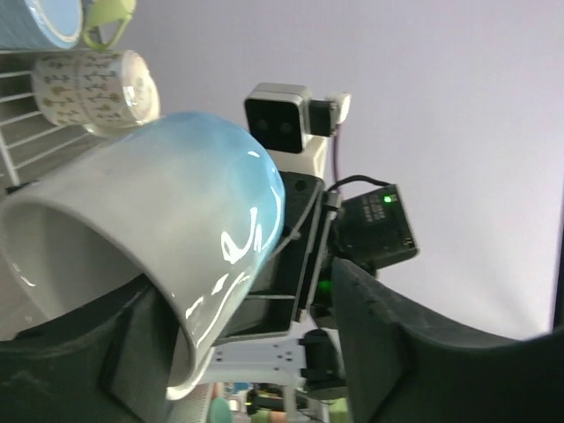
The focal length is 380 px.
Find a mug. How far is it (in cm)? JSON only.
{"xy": [160, 209], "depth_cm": 11.2}
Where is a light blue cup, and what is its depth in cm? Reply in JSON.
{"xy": [5, 24], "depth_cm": 34.2}
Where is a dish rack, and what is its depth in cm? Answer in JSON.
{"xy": [28, 138], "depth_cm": 49.9}
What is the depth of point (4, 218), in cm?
12.0
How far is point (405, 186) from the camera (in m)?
0.800
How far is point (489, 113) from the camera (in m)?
0.748
